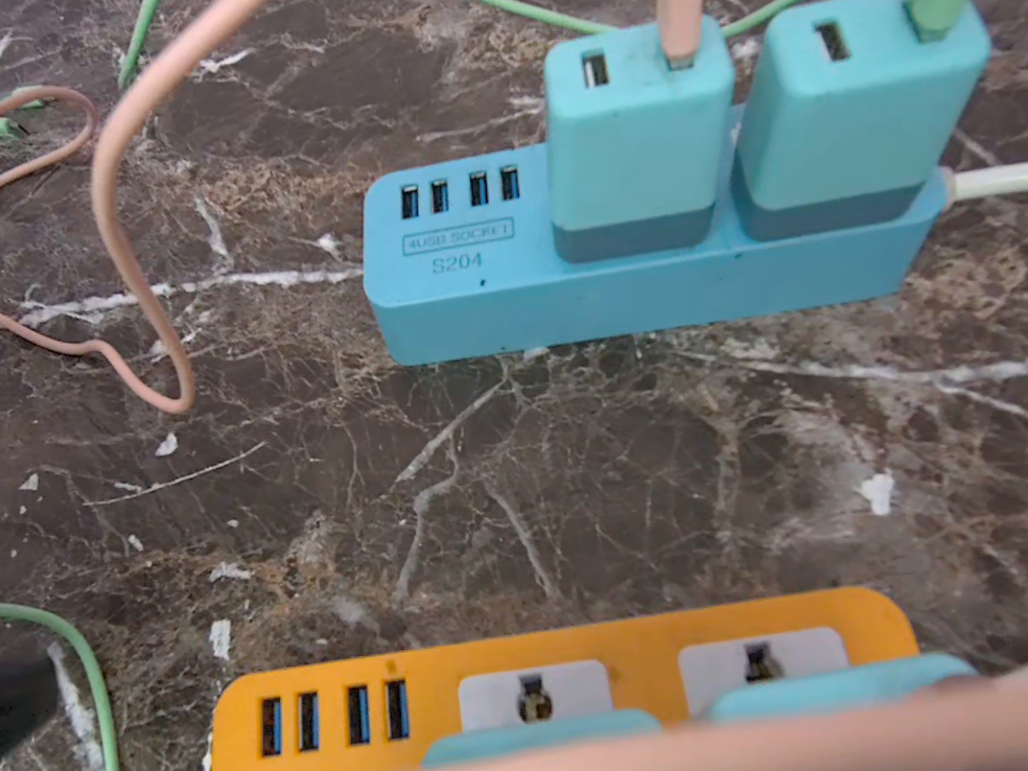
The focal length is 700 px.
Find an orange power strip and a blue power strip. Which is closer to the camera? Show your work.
Orange power strip: at (346, 719), depth ≈ 16.6 cm
Blue power strip: at (471, 288), depth ≈ 20.3 cm
Compare the depths: 16.6 < 20.3
Answer: orange power strip
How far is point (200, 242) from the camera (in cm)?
27.5
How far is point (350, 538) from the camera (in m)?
0.216
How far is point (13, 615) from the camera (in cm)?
22.9
